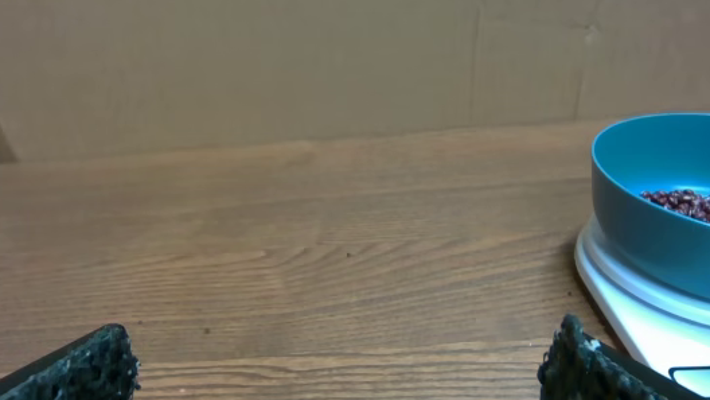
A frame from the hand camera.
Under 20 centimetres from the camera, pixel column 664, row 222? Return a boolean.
false

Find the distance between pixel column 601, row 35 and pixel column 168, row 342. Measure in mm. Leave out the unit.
606

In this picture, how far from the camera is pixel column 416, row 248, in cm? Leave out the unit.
38.9

